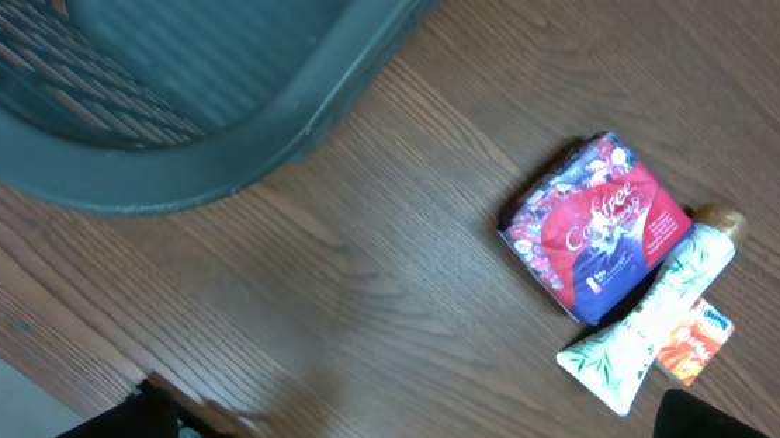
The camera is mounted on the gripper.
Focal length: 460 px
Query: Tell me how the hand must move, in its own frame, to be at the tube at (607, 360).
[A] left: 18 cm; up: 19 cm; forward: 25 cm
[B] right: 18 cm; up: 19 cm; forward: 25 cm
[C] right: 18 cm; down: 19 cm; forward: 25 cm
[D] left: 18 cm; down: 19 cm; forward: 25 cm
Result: C
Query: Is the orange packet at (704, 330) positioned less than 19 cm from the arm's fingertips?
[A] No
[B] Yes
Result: A
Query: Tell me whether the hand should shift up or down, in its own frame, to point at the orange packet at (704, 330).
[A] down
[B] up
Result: A
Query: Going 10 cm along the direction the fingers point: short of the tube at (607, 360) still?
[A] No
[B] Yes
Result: B
